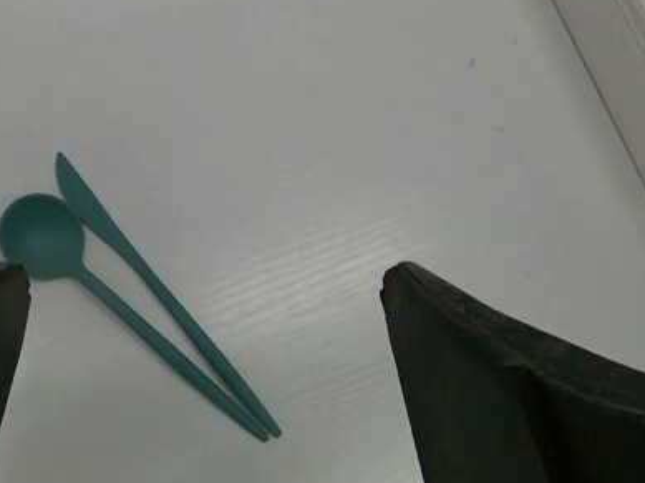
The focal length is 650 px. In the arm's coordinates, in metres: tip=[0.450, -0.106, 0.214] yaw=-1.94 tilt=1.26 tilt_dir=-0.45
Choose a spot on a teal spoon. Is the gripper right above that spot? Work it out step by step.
Teal spoon: pixel (40, 234)
Going straight down, the gripper lands at: (127, 367)
Error right in the image ≈ -0.048 m
Error up in the image ≈ 0.063 m
Image right, in the arm's axes = (cos(yaw), sin(yaw)) = (cos(-1.94), sin(-1.94)) = (-0.361, -0.933)
Image up, in the arm's axes = (-sin(yaw), cos(yaw)) = (0.933, -0.361)
Move = error right · image right + error up · image up = -0.048 · (-0.361, -0.933) + 0.063 · (0.933, -0.361) = (0.076, 0.022) m
Goal = tip + move = (0.450, -0.106) + (0.076, 0.022) = (0.526, -0.084) m
Length of the move = √(0.076² + 0.022²) = 0.079 m
Lined up (within 0.02 m)? 0.079 ≥ 0.02, so no
